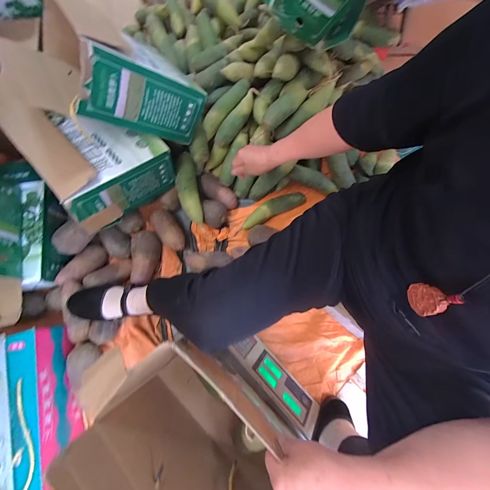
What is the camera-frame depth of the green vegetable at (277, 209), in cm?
74.8
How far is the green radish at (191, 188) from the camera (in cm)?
69.6
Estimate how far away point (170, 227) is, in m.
0.673
